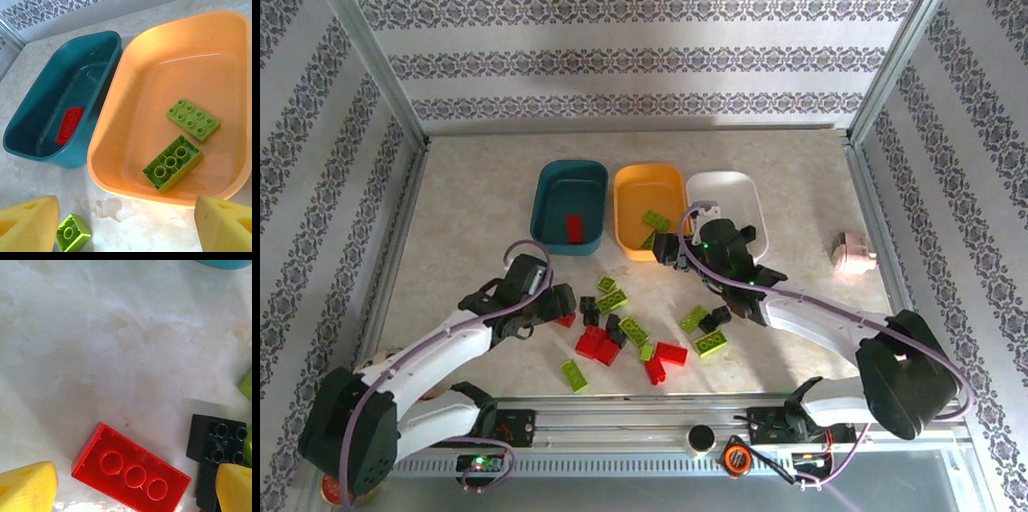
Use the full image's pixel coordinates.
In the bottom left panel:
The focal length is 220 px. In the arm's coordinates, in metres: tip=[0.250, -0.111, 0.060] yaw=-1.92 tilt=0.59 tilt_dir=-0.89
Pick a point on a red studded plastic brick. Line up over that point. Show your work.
Red studded plastic brick: pixel (130, 477)
Where the gripper would land: (118, 456)
Gap right in the picture ≈ 0.008 m
Gap up in the picture ≈ -0.013 m
Picture right, in the arm's axes = (cos(yaw), sin(yaw)) = (cos(-1.92), sin(-1.92)) = (-0.342, -0.940)
Picture up, in the arm's axes = (-sin(yaw), cos(yaw)) = (0.940, -0.342)
Move = gap right × picture right + gap up × picture up = 0.008 × (-0.342, -0.940) + (-0.013) × (0.940, -0.342) = (-0.015, -0.003) m
Target = tip + move = (0.250, -0.111) + (-0.015, -0.003) = (0.235, -0.114) m
Distance to move = √((-0.015)² + (-0.003)²) = 0.015 m
Lined up already (within 0.02 m)? 0.015 < 0.02, so yes
